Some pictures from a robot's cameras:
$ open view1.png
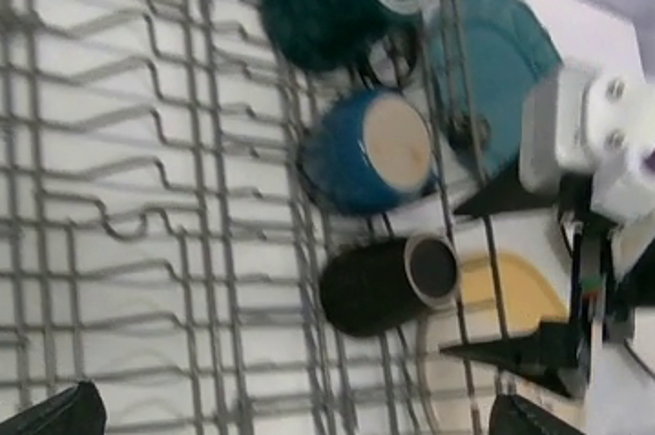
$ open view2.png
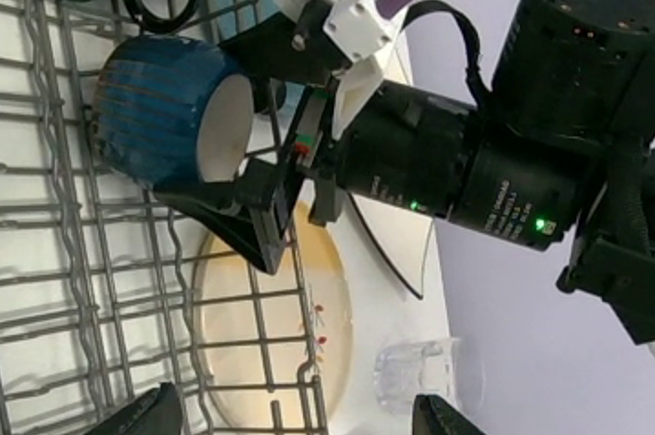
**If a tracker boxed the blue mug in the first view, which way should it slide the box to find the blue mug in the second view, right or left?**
left

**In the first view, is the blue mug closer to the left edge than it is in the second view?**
no

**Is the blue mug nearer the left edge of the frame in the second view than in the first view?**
yes

